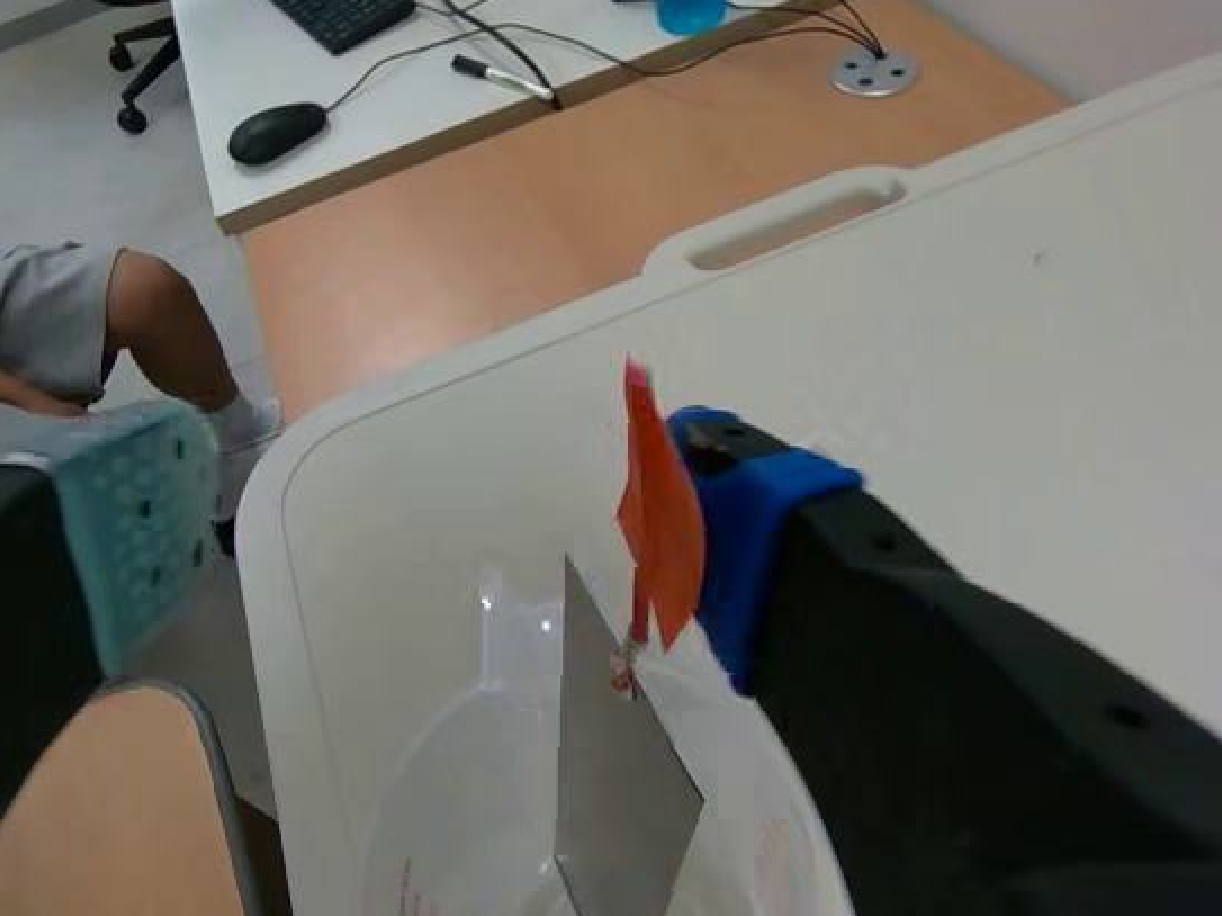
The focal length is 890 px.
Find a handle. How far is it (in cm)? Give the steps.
Pixel: (795, 214)
Edge pixels: (644, 272), (907, 171)
Apparent span = sqrt((907 - 644)^2 + (272 - 171)^2) = 282 px
Actual span: about 13.1 cm
Distance = focal length * actual span / apparent span = 890 * 13.1 / 282 = 41.3 cm
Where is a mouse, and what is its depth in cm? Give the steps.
Pixel: (273, 131)
Edge pixels: (230, 154), (323, 108)
Apparent span = sqrt((323 - 230)^2 + (154 - 108)^2) = 104 px
Actual span: about 10.4 cm
Distance = focal length * actual span / apparent span = 890 * 10.4 / 104 = 89.0 cm
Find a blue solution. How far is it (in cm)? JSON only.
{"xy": [689, 1], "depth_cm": 85.7}
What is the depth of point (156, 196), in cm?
214.3
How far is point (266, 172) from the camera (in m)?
0.861
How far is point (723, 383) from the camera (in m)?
0.346
